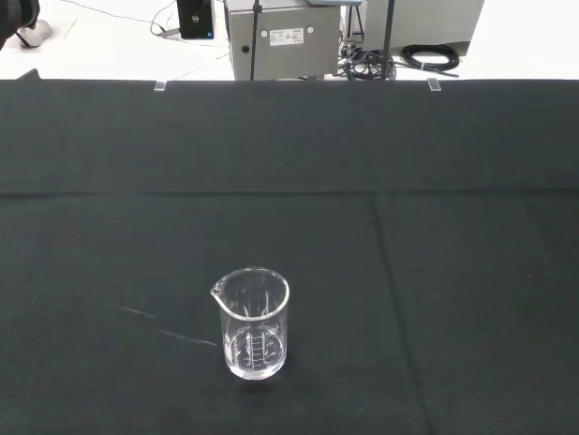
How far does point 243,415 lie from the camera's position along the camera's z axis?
54.4cm

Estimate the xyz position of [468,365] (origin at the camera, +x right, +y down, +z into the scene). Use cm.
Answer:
(18.4, 15.2, 59.0)

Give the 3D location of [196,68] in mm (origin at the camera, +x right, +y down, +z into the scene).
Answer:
(-461, -737, 2848)

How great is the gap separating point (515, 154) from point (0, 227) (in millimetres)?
739

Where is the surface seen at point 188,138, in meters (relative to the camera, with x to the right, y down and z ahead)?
(-0.159, -0.126, 0.909)

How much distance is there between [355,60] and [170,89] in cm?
191.1

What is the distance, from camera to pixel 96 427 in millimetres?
535

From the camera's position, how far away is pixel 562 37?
2.448m

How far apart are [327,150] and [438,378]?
417 mm

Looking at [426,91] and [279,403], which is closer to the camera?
[279,403]

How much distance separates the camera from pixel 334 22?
7.724ft

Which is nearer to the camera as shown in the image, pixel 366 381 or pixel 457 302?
pixel 366 381

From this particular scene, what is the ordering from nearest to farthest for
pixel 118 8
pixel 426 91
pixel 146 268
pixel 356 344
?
pixel 356 344 → pixel 146 268 → pixel 426 91 → pixel 118 8

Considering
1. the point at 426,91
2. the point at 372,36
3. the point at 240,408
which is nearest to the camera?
the point at 240,408

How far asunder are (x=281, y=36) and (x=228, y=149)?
1.591m

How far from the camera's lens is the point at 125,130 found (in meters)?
0.922

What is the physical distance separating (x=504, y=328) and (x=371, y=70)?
231.4 cm

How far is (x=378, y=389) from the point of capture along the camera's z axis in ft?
1.861

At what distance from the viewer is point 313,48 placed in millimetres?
2403

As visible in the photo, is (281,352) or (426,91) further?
(426,91)

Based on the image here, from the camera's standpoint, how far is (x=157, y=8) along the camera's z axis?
3429 millimetres

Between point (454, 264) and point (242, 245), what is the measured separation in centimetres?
26.4

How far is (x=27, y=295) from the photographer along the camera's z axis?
657 millimetres
